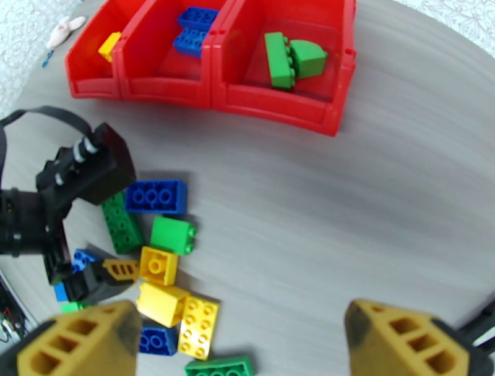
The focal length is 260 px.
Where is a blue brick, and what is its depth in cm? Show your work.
Pixel: (150, 196)
Endpoints: (155, 213), (157, 180)
Size in the image = √((157 − 155)² + (213 − 180)²) = 33 px
True size ≈ 3.3 cm
Distance = focal length × true size / size in the image = 260 × 3.3 / 33 = 26.0 cm
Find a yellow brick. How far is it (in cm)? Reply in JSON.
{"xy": [200, 311], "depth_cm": 22.3}
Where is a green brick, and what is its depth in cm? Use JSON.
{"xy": [126, 234], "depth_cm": 24.2}
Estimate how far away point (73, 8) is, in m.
0.470
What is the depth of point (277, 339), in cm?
21.3
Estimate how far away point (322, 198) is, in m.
0.234
